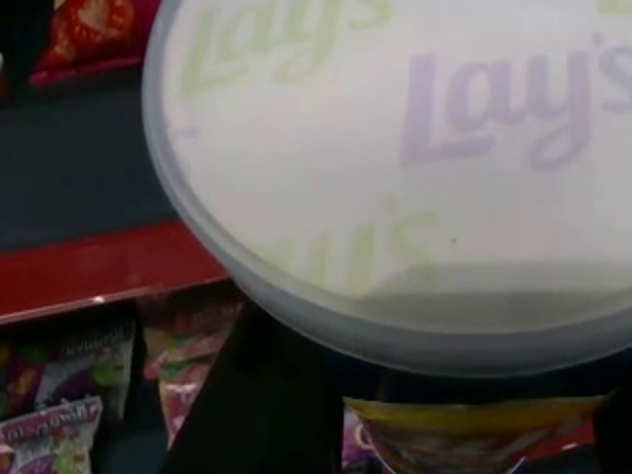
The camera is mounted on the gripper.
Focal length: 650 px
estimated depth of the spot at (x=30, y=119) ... 47.2 centimeters
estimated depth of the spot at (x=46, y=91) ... 49.5 centimeters
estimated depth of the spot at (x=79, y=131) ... 45.2 centimeters
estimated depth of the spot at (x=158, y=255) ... 38.1 centimeters
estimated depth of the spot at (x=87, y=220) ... 38.8 centimeters
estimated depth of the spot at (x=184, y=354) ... 76.8 centimeters
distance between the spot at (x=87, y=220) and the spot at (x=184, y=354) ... 40.7 centimeters
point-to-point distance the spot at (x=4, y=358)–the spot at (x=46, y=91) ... 45.5 centimeters
